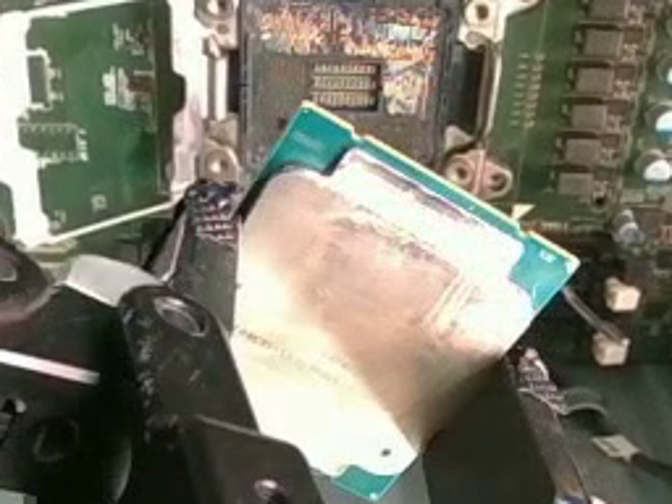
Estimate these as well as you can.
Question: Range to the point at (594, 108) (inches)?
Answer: about 11.9in

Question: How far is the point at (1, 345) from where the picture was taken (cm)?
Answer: about 9.9cm

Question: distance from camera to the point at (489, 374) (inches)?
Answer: about 5.9in

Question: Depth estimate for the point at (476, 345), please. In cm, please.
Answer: about 14.8cm

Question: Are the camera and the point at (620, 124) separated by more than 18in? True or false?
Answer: false

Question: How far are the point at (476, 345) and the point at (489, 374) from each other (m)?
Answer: about 0.005m

